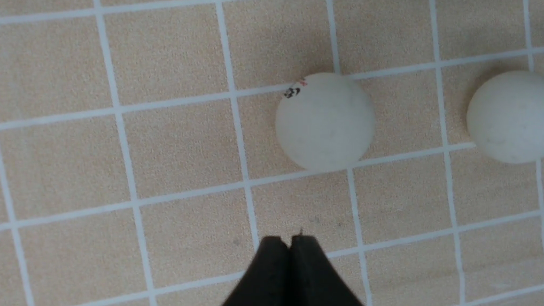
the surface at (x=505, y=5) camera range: 22 cm
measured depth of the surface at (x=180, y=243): 21 cm
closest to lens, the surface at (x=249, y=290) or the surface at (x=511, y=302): the surface at (x=249, y=290)
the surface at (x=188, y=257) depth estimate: 21 cm
